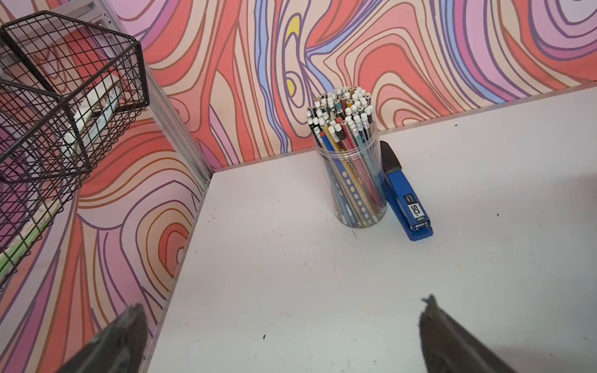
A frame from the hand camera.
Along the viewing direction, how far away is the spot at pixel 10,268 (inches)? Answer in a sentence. The spot at pixel 10,268 has a depth from the camera of 7.5 inches.
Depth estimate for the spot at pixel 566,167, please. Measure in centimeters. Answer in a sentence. The range from the camera to the spot at pixel 566,167 is 41.8 centimeters.
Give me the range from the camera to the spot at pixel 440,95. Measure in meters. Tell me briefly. The spot at pixel 440,95 sits 0.550 meters from the camera.
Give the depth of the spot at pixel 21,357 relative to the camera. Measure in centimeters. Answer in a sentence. The spot at pixel 21,357 appears at a camera distance of 29.0 centimeters.
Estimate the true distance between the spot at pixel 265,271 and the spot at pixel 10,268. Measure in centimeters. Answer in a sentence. The vector from the spot at pixel 265,271 to the spot at pixel 10,268 has a length of 30.4 centimeters.
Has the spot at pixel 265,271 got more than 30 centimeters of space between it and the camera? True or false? true
